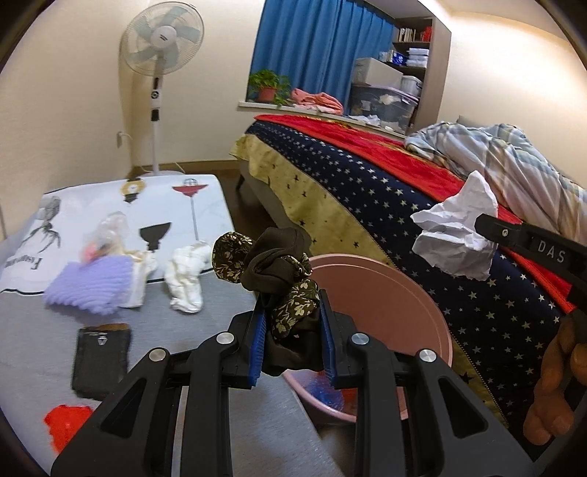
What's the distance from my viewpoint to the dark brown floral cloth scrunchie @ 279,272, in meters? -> Somewhere near 0.103 meters.
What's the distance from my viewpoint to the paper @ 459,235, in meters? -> Somewhere near 0.150 meters.
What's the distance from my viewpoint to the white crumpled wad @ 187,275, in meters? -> Somewhere near 0.223 meters.
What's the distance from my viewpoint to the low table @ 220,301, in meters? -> Somewhere near 0.225 meters.
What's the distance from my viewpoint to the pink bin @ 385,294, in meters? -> Somewhere near 0.338 meters.
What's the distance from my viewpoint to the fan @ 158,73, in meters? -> Somewhere near 0.783 meters.
